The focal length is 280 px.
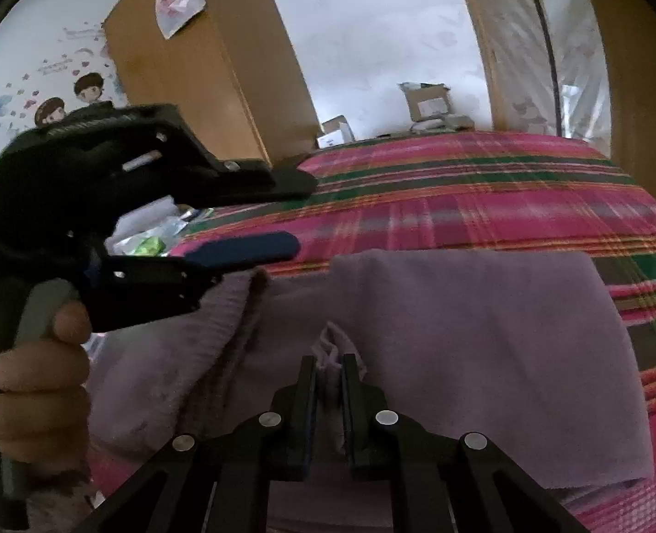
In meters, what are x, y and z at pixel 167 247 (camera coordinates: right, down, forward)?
(-0.558, -0.074, 0.877)

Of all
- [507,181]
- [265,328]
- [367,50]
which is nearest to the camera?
[265,328]

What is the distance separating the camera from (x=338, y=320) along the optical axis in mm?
157

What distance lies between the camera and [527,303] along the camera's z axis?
123 millimetres

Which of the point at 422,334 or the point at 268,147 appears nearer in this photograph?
the point at 422,334

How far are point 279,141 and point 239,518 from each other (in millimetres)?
1340

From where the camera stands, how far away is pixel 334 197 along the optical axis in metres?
0.382

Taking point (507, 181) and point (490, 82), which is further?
point (490, 82)

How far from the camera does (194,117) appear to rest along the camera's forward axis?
1097 mm

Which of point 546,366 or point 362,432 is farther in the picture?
point 546,366

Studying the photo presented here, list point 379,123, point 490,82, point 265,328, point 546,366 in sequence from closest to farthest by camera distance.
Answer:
point 546,366, point 265,328, point 490,82, point 379,123

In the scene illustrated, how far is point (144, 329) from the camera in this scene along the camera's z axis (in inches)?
9.07

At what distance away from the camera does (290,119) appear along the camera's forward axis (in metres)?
1.264

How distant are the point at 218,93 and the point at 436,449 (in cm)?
131.2

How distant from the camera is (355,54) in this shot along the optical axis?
1.157 metres

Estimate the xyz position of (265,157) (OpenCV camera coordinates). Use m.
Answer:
(-0.268, -0.472, 1.143)

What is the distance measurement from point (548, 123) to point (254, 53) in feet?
5.313

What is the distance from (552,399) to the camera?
84mm

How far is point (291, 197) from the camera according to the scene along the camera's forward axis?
116mm

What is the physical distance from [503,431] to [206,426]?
151mm

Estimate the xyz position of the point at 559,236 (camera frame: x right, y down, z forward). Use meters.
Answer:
(0.208, -0.032, 0.192)

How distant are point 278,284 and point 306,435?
0.155 m

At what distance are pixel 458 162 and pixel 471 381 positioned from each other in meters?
0.367
